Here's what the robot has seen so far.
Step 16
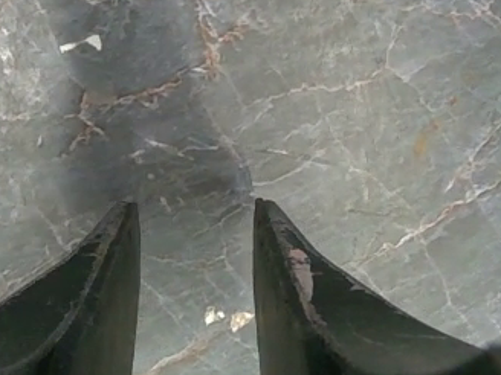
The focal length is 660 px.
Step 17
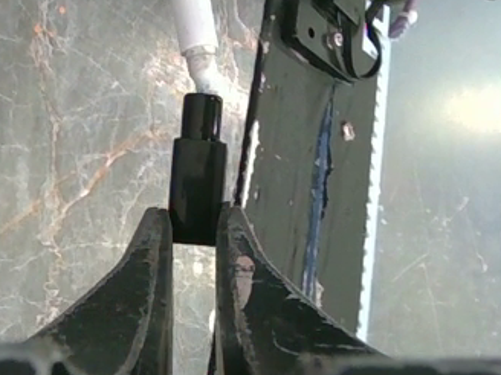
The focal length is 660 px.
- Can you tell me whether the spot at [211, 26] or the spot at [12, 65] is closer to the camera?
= spot at [211, 26]
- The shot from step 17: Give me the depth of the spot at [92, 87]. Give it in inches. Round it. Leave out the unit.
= 10
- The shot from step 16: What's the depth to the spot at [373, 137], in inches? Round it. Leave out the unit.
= 6
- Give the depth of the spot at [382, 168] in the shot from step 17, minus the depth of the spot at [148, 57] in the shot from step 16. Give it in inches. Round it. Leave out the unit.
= 12
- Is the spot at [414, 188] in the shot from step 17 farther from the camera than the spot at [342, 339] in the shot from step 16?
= Yes
